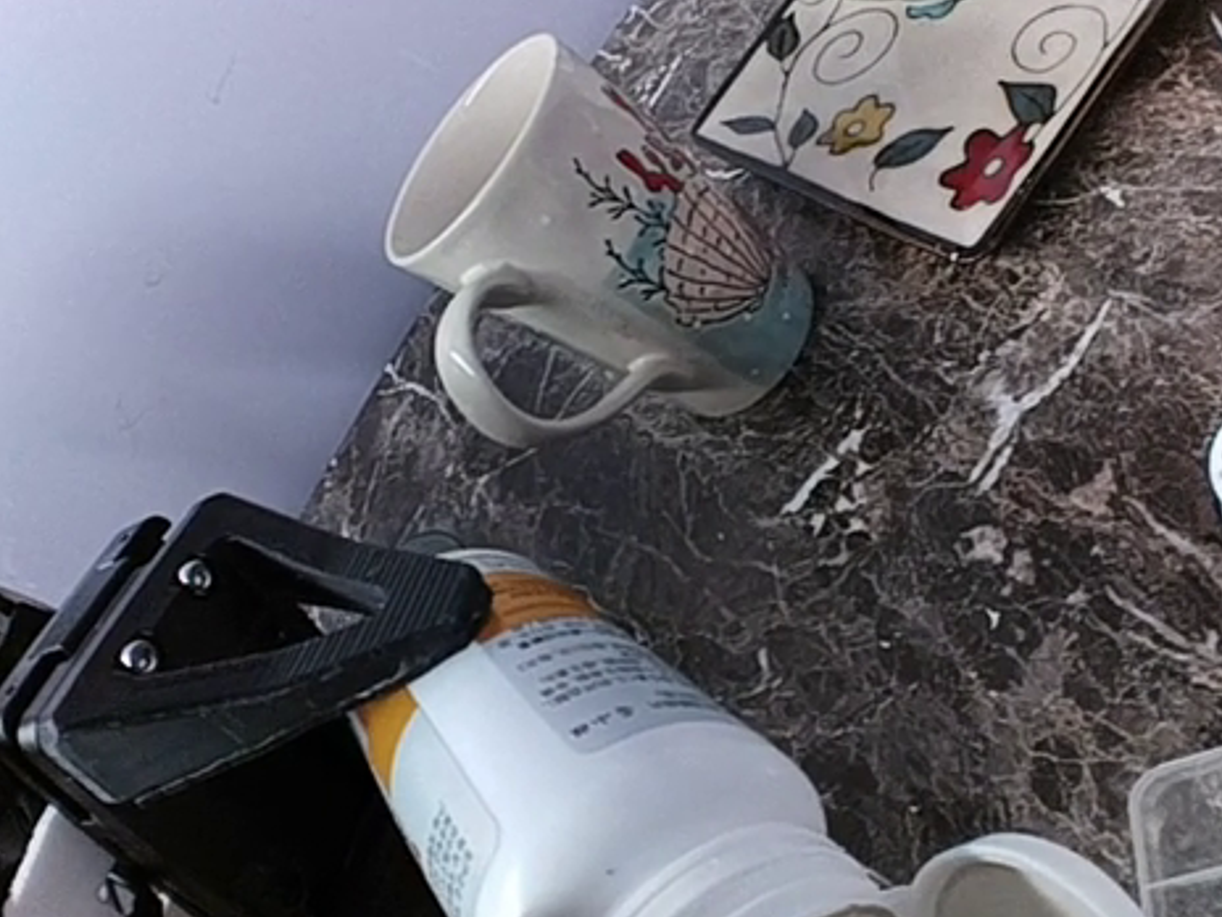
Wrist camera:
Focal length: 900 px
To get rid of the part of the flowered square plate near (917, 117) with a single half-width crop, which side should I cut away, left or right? Right.
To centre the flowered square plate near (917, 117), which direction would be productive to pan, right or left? Right.
